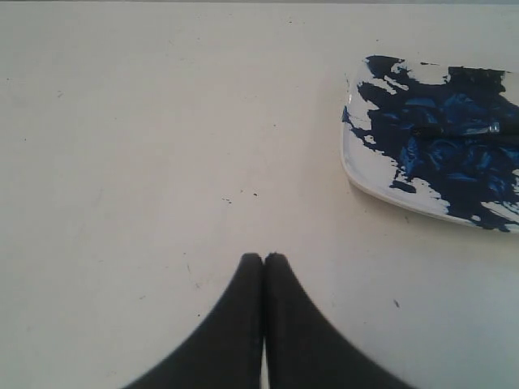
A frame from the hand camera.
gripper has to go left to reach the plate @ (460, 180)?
No
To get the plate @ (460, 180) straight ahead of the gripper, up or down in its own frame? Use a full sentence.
In the tool frame, pointing straight at the plate @ (460, 180) requires the gripper to move down.
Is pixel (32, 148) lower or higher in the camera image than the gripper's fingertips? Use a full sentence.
In the camera image, pixel (32, 148) appears higher than the gripper's fingertips.
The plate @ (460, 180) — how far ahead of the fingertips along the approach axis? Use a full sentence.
Along the tool axis, the plate @ (460, 180) sits beyond the tool tip by 0.204 m.
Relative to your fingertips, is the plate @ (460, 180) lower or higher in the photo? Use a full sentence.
In the photo, the plate @ (460, 180) appears higher than the fingertips.
